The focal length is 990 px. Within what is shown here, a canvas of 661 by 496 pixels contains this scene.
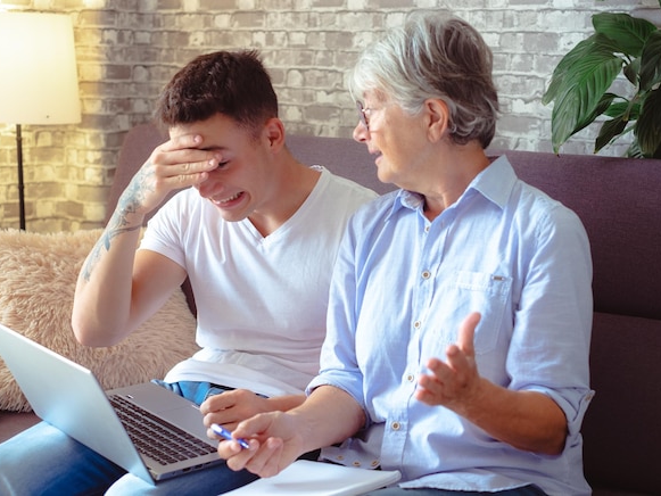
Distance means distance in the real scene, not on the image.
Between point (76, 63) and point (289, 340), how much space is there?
193 cm

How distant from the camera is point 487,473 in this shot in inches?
59.8

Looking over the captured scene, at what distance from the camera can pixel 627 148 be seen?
8.15 ft

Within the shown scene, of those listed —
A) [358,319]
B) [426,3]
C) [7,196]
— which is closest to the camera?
[358,319]

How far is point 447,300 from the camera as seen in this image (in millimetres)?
1584

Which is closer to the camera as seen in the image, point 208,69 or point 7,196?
point 208,69

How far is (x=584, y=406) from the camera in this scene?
4.99 feet

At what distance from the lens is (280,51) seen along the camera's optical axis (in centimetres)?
318

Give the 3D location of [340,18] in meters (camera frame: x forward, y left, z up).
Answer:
(3.00, -0.03, 0.70)

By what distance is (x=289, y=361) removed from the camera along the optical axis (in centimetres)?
194

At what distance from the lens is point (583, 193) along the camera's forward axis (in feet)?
6.64

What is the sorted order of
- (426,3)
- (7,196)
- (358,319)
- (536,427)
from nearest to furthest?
(536,427) < (358,319) < (426,3) < (7,196)

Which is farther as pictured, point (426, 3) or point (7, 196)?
point (7, 196)

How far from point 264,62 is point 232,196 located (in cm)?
141

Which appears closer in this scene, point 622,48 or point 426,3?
point 622,48

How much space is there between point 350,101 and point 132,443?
68.0 inches

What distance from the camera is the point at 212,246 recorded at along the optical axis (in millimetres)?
2013

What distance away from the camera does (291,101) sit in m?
3.18

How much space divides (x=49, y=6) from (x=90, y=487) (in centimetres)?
219

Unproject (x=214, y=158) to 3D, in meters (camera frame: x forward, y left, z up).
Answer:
(1.83, 0.21, 0.17)

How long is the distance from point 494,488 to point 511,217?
42 cm

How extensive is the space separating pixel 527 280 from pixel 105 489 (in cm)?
85

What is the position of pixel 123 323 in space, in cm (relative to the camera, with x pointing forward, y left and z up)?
(197, 41, -15)
